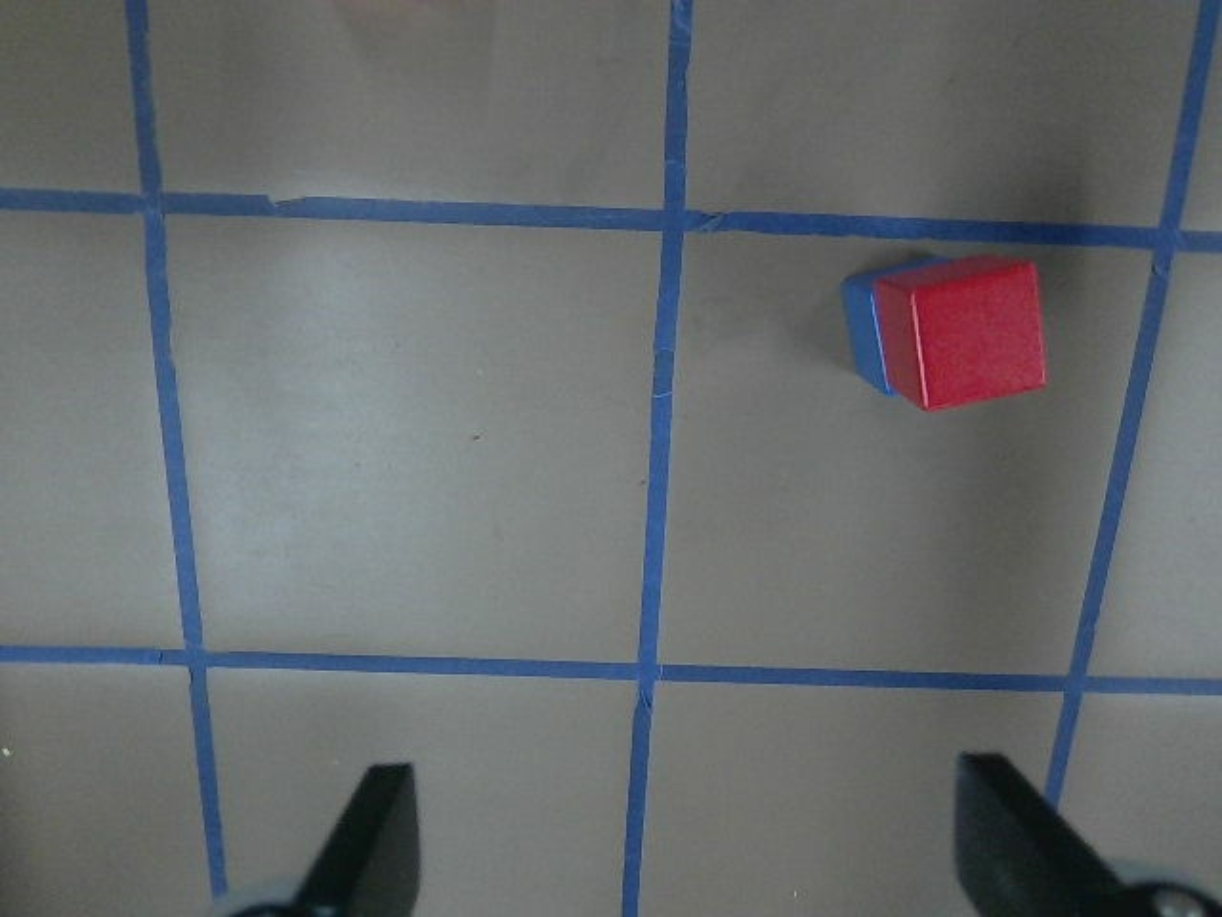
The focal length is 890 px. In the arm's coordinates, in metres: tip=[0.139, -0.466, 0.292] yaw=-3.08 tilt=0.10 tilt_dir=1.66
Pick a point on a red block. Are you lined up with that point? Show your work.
Red block: pixel (961, 325)
Spot straight below the gripper: (637, 448)
Error right in the image: about 0.124 m
Error up in the image: about 0.065 m
Image right, in the arm's axes = (cos(yaw), sin(yaw)) = (cos(-3.08), sin(-3.08)) = (-0.998, -0.062)
Image up, in the arm's axes = (-sin(yaw), cos(yaw)) = (0.062, -0.998)
Move = error right * image right + error up * image up = 0.124 * (-0.998, -0.062) + 0.065 * (0.062, -0.998) = (-0.120, -0.073) m
New position = tip + move = (0.139, -0.466) + (-0.120, -0.073) = (0.019, -0.539) m
Distance to move = sqrt((-0.120)^2 + (-0.073)^2) = 0.140 m
Lined up (within 0.02 m)? 0.140 >= 0.02, so no
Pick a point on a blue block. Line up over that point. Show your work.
Blue block: pixel (860, 287)
Spot straight below the gripper: (637, 448)
Error right in the image: about 0.100 m
Error up in the image: about 0.079 m
Image right, in the arm's axes = (cos(yaw), sin(yaw)) = (cos(-3.08), sin(-3.08)) = (-0.998, -0.062)
Image up, in the arm's axes = (-sin(yaw), cos(yaw)) = (0.062, -0.998)
Move = error right * image right + error up * image up = 0.100 * (-0.998, -0.062) + 0.079 * (0.062, -0.998) = (-0.095, -0.085) m
New position = tip + move = (0.139, -0.466) + (-0.095, -0.085) = (0.044, -0.551) m
Distance to move = sqrt((-0.095)^2 + (-0.085)^2) = 0.127 m
Lined up before moving (within 0.02 m)? 0.127 >= 0.02, so no
